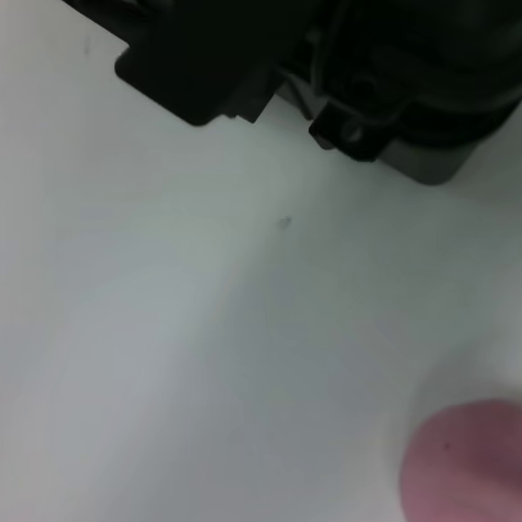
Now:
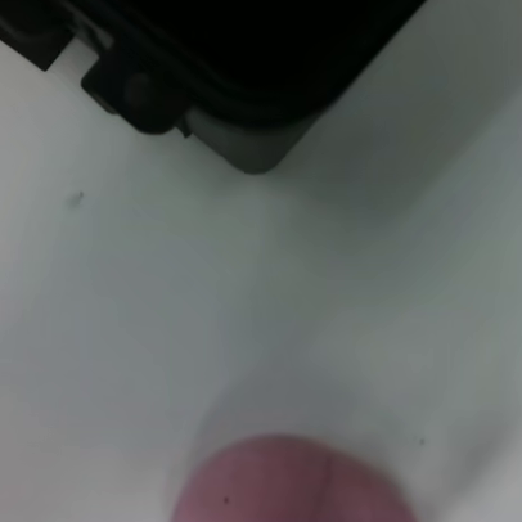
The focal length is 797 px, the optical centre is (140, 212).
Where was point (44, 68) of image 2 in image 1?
[252, 121]
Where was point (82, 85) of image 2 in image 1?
[309, 130]
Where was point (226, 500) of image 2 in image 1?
[445, 452]
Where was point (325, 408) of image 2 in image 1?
[521, 373]
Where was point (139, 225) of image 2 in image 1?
[340, 236]
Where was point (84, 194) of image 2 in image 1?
[291, 217]
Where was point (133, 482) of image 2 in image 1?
[360, 446]
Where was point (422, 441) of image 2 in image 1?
out of view
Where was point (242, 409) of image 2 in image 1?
[447, 380]
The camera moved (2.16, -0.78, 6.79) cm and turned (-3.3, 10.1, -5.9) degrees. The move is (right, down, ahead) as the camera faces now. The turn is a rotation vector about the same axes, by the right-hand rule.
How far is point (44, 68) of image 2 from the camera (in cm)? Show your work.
In image 1: (252, 121)
Lens distortion: small
Without the rotation = (252, 121) rotated by (3.3, -10.1, 5.9) degrees = (122, 80)
Parallax in x = 122 - 44 = 78 px
Pixels from centre = 122 - 140 = -18 px
Depth = (focal length · move right - pixels from centre · move ahead) / parallax = (797 · 2.16 - (-18) · 6.79) / 78 = (1721.52 - (-122.22)) / 78 = 1843.74 / 78 = 23.6 cm
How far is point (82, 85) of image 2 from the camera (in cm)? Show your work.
In image 1: (309, 130)
Lens distortion: small
Without the rotation = (309, 130) rotated by (3.3, -10.1, 5.9) degrees = (177, 96)
Parallax in x = 177 - 82 = 95 px
Pixels from centre = 177 - 140 = 37 px
Depth = (focal length · move right - pixels from centre · move ahead) / parallax = (797 · 2.16 - 37 · 6.79) / 95 = (1721.52 - 251.23) / 95 = 1470.29 / 95 = 15.5 cm
